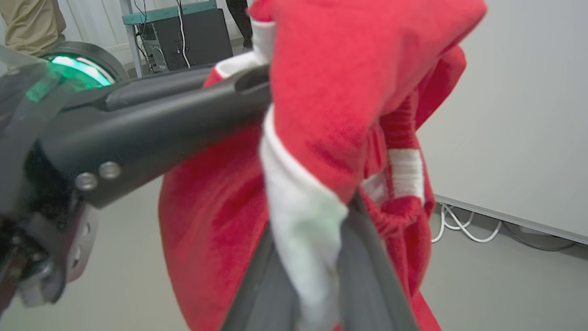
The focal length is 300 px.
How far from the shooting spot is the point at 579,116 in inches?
18.07

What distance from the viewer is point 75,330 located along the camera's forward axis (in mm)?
687

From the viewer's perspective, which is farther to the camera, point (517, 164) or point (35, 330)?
point (35, 330)

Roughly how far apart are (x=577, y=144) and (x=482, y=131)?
16.0cm

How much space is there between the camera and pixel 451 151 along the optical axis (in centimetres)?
64.6

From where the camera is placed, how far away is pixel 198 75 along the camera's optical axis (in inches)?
4.01

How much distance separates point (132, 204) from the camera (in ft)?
3.424

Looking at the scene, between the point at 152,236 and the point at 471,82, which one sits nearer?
the point at 471,82

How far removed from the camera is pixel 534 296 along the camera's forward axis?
1.820 ft

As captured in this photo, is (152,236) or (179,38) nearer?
(152,236)

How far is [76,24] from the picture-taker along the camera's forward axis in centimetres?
239.2

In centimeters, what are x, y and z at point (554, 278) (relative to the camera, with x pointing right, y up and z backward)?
(54.3, -23.9, -57.4)

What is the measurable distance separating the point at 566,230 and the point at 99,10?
3.223 meters

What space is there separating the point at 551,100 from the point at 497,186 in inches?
8.43

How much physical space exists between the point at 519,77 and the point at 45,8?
1.315 metres

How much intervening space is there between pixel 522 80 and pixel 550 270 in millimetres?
417

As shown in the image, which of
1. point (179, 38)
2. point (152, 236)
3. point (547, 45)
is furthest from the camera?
point (179, 38)

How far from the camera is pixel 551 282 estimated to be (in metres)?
0.569

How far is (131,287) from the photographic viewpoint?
0.757 m

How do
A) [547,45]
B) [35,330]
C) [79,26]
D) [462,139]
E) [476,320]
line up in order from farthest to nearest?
[79,26], [35,330], [462,139], [476,320], [547,45]

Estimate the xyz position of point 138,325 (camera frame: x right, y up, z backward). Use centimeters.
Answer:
(-32.6, -33.6, -66.8)

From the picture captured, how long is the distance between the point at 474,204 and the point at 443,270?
172 millimetres

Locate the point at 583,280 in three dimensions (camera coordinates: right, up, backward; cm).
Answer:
(59.5, -24.1, -55.5)
